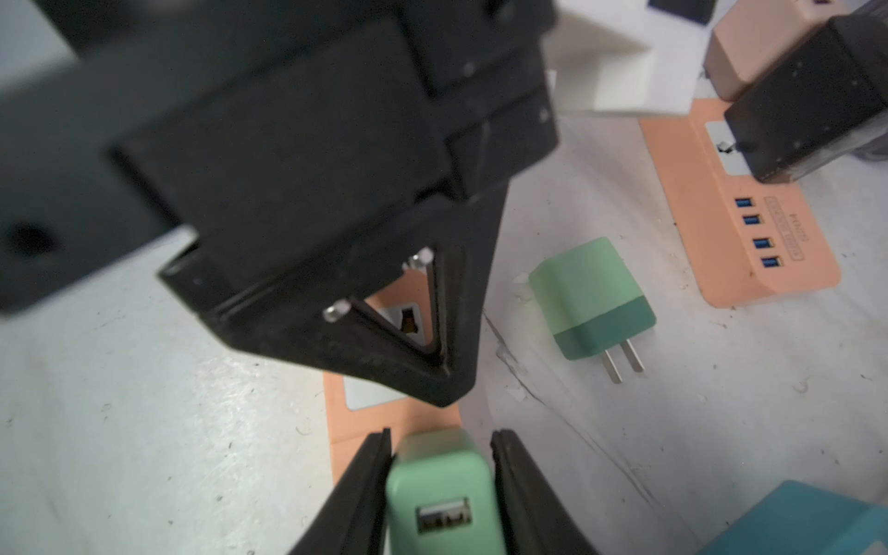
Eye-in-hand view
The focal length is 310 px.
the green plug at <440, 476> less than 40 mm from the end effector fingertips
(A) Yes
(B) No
A
